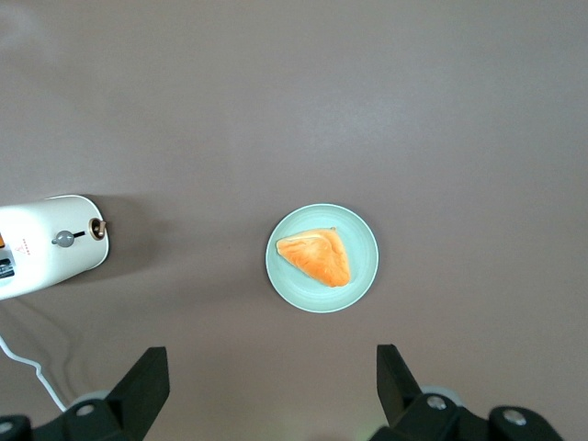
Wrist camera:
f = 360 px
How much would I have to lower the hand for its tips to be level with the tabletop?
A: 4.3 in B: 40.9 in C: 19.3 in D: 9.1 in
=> C: 19.3 in
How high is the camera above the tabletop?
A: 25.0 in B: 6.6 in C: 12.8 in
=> A: 25.0 in
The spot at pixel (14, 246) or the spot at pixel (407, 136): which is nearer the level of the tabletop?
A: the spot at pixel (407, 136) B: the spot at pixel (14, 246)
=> A: the spot at pixel (407, 136)
